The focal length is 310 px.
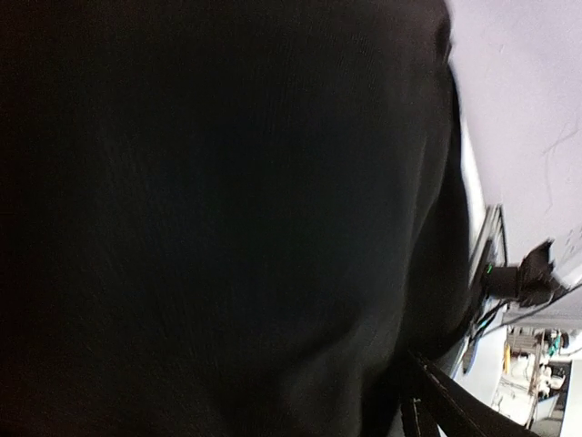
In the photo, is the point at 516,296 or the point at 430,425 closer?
the point at 430,425

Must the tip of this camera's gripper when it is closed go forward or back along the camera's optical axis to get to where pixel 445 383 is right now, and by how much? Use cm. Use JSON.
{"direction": "back", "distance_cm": 2.5}

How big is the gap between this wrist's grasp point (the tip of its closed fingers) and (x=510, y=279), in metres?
0.474

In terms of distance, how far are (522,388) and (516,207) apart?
8.931 ft

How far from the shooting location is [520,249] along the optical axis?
1.804ft

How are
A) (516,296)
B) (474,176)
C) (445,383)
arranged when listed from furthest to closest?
(474,176), (516,296), (445,383)

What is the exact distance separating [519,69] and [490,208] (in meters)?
0.287

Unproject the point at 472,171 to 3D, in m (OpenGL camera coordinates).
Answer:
(0.342, 0.075, -0.486)

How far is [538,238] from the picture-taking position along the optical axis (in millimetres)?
506

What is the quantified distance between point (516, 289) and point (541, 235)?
0.753ft

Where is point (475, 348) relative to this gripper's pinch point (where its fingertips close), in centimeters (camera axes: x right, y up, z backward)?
(32.2, -17.6, -32.5)

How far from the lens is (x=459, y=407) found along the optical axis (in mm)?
57

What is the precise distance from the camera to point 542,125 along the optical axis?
406 mm

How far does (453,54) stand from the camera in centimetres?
46.3

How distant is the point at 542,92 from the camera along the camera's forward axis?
380 millimetres

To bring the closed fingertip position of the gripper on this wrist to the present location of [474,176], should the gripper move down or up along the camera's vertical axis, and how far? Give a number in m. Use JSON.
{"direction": "up", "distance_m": 0.119}

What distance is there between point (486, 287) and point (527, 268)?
79 millimetres

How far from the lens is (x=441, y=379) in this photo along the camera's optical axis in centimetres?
7.1

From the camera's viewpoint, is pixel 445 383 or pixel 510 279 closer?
pixel 445 383

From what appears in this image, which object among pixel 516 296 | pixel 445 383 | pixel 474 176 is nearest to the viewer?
pixel 445 383

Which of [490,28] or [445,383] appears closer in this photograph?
[445,383]

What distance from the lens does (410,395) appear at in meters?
0.083

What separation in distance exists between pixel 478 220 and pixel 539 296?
0.190 meters

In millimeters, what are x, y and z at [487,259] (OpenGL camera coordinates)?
(360, -83, -460)

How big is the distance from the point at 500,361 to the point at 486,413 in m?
0.922

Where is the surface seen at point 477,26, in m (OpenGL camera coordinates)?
(0.345, 0.329, -0.405)

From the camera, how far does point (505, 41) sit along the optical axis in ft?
1.263
